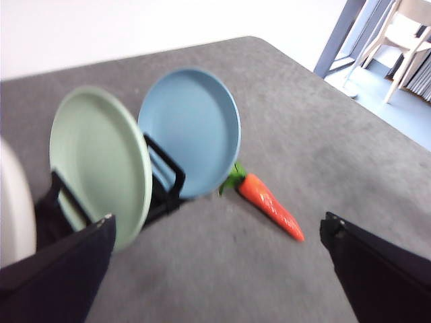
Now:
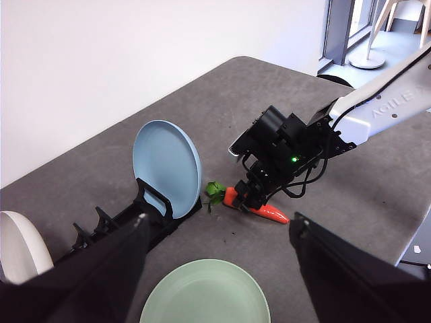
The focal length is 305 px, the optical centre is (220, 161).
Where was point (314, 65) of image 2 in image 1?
hidden
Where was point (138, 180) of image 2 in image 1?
[144, 133]
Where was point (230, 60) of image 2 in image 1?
[246, 37]
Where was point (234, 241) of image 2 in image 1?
[245, 240]
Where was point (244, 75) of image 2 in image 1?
[261, 57]
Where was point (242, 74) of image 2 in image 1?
[258, 56]
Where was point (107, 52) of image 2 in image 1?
out of view
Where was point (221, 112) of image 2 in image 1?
[236, 89]
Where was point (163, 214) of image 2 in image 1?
[167, 188]
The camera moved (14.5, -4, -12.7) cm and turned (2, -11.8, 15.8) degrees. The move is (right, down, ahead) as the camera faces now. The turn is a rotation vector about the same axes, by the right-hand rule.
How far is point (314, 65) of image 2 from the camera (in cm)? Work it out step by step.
Match in image 1: hidden, so can't triangulate
Depth ≈ 166.1 cm
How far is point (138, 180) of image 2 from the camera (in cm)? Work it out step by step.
Match in image 1: (144, 133)
Lens distortion: small
With the camera's turn undone = (144, 133) rotated by (-2, 11.8, -15.8) degrees = (205, 157)
Shift in x = 205 − 138 = 67 px
Pixels from centre = 205 − 220 = -15 px
Depth = (focal length × move right − pixels from centre × move ahead) / shift = (305 × 14.5 − (-15) × (-12.7)) / 67 = (4422.5 − 190.5) / 67 = 4232 / 67 = 63.2 cm
